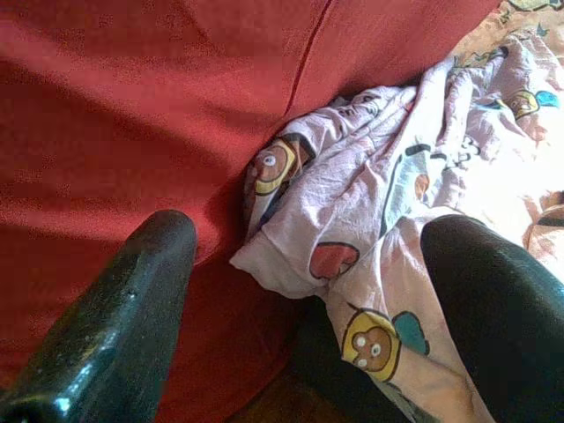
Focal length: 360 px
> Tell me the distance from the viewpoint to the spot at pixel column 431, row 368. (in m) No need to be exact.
0.37 m
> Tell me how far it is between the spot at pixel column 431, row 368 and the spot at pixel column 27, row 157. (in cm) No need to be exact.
39 cm
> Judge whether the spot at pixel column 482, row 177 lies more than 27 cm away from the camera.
Yes
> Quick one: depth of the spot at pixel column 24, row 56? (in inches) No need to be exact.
5 in
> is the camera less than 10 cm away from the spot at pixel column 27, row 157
No
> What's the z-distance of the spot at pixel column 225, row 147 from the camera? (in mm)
260 mm
